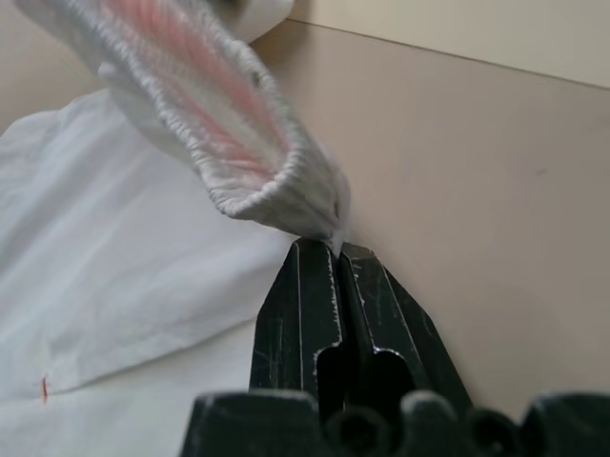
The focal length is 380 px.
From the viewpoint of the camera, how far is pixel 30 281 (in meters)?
0.229

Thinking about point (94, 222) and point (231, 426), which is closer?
point (231, 426)

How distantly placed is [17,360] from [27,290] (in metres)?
0.046

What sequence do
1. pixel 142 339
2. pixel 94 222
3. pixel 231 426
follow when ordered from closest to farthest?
pixel 231 426 < pixel 142 339 < pixel 94 222

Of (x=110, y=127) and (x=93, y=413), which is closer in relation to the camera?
(x=93, y=413)

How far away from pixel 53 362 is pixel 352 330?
0.617 feet

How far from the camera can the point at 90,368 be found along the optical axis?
0.573ft

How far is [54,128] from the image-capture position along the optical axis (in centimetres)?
30.9

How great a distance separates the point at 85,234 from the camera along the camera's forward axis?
23.8cm

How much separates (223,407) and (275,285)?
25mm

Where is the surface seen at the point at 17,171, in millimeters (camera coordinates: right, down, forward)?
(-222, -42, 293)

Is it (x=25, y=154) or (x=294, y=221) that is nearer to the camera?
(x=294, y=221)

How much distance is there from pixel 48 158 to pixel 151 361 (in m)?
0.214

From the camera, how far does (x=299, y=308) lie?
0.063m

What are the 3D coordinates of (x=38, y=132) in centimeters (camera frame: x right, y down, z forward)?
(-21.8, -7.8, 31.1)

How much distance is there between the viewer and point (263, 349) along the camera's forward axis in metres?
0.059

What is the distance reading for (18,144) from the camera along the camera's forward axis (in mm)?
309

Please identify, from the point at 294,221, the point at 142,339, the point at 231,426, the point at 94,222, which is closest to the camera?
the point at 231,426

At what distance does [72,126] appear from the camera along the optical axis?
0.303 metres

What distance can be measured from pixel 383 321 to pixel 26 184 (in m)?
0.316

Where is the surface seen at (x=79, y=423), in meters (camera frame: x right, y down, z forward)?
(-0.101, 0.091, 0.170)

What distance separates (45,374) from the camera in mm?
186

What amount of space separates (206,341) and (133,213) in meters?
0.116
